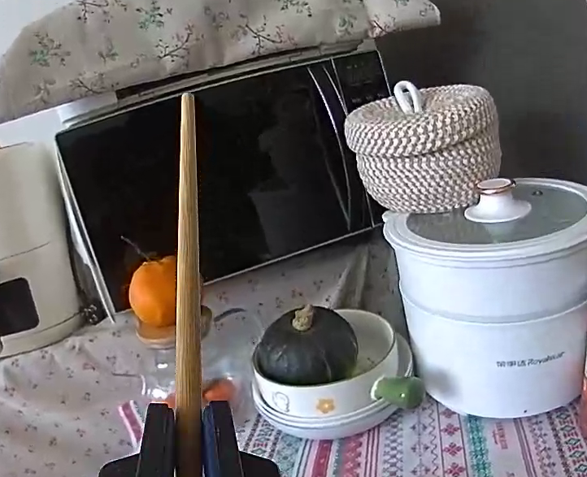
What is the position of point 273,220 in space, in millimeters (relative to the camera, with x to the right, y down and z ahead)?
(-26, -23, 654)

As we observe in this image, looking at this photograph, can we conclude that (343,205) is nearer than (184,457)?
No

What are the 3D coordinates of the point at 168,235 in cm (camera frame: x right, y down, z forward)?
(-15.2, -0.5, 60.0)

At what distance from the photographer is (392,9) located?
0.601m

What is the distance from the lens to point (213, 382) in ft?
1.816

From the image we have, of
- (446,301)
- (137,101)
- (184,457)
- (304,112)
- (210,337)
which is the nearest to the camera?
(184,457)

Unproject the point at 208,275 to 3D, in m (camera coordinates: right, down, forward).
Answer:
(-0.107, 0.047, 0.628)

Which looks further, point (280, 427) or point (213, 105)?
point (213, 105)

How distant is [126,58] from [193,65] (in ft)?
0.263

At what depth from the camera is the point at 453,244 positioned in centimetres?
40.4

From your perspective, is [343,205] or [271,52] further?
[343,205]

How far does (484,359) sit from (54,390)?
0.549m

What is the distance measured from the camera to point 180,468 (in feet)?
0.342

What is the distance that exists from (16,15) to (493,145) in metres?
0.803

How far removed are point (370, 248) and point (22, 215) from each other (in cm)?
49.5

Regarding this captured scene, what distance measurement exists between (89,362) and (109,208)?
223 millimetres

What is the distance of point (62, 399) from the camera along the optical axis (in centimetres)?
61.7

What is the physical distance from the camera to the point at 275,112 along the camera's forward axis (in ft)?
2.041

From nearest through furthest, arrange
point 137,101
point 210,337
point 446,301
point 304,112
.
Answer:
point 446,301 → point 210,337 → point 137,101 → point 304,112

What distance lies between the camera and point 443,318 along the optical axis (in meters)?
0.424

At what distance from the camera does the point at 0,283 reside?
1.890 ft

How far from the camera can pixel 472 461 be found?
39.0 cm

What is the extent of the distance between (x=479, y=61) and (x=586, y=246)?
1.462 feet
